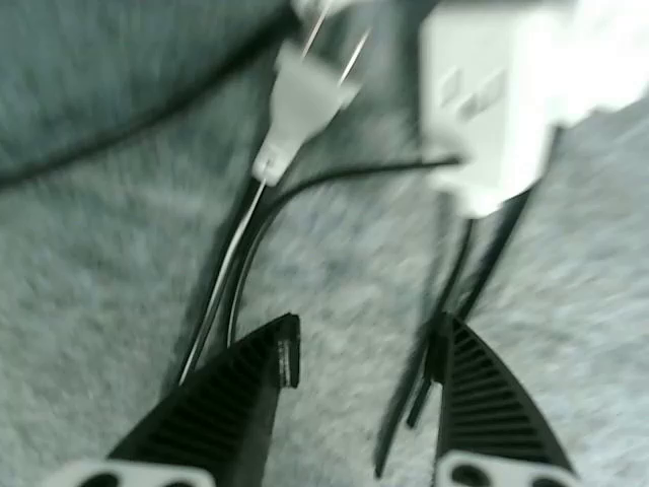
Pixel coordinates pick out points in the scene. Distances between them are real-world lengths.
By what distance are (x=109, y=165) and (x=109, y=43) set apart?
0.04m

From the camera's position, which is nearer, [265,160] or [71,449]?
[265,160]

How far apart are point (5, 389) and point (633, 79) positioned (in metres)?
0.24

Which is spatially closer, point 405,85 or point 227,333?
point 405,85

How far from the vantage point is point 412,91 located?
0.451 feet

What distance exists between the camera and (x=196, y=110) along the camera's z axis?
0.459ft

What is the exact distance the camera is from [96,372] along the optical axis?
17.9cm

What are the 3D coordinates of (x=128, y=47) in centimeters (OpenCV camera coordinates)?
(-6.1, -5.7, 13.4)

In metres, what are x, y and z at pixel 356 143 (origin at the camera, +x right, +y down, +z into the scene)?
(0.006, -0.032, 0.143)

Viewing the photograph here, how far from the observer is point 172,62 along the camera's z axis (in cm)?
13.5

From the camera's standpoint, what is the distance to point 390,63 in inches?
5.30

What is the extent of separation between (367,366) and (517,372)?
0.190 ft

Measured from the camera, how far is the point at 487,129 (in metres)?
0.12

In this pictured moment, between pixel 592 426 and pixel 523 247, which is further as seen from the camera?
pixel 592 426

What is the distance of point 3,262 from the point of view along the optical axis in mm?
159

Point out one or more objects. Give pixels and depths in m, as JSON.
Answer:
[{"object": "white plug", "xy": [298, 101], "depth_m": 0.133}, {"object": "white socket block", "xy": [485, 97], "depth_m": 0.116}]

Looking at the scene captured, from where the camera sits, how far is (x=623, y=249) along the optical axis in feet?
0.52
